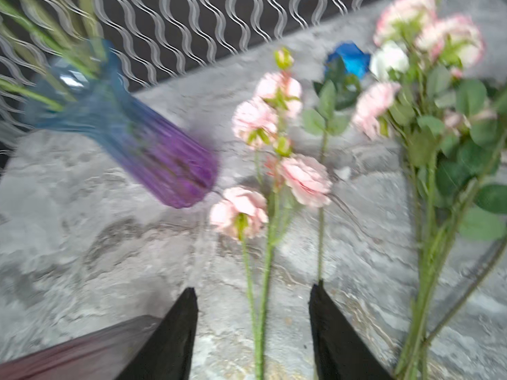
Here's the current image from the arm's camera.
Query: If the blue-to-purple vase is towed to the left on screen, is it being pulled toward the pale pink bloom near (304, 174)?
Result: no
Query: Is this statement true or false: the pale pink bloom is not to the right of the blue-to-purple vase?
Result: false
